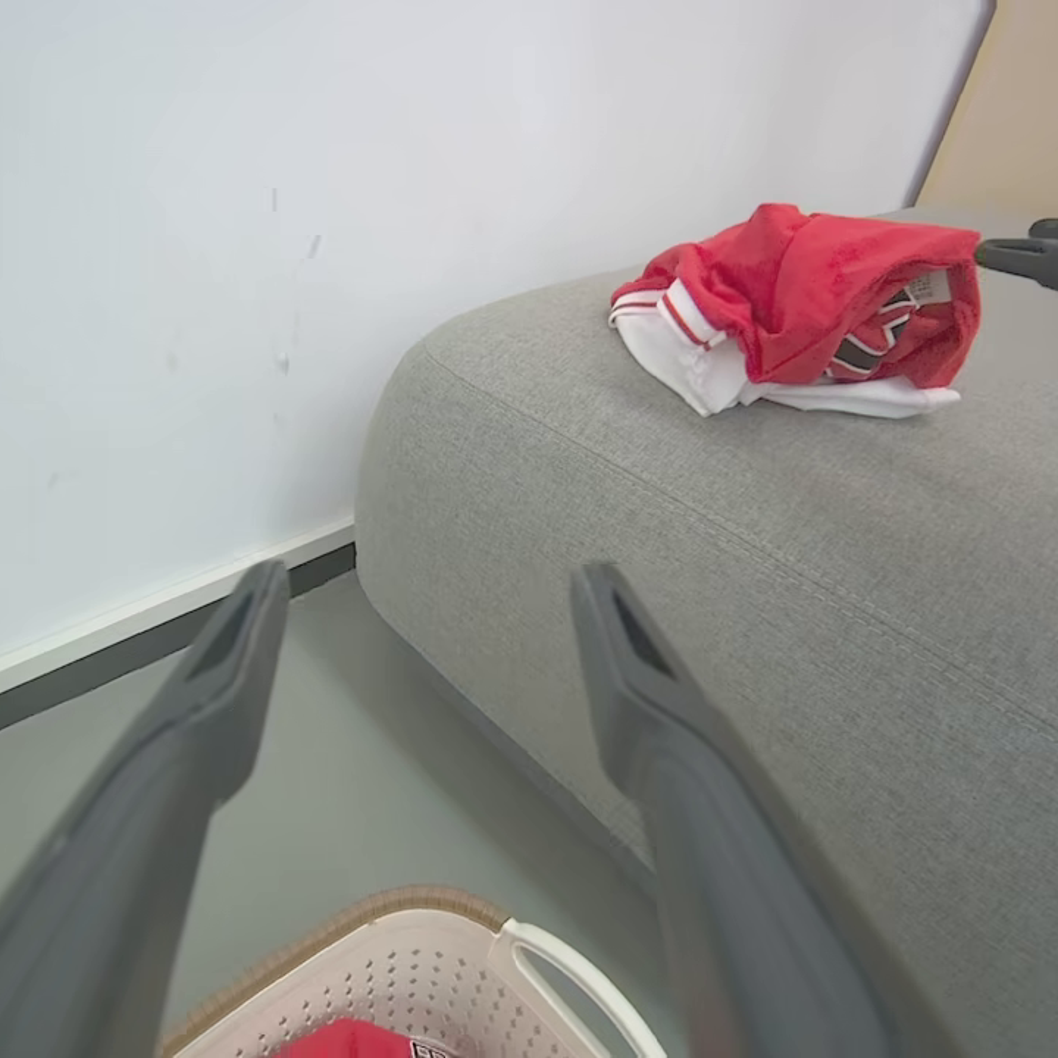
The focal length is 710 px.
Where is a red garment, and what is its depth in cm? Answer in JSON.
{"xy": [797, 281], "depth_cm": 34.3}
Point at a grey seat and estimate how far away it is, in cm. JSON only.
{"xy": [992, 597], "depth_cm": 31.1}
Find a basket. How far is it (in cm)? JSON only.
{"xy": [412, 964], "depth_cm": 39.4}
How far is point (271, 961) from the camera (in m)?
0.342
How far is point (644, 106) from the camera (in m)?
0.711
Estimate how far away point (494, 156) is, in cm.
62.5
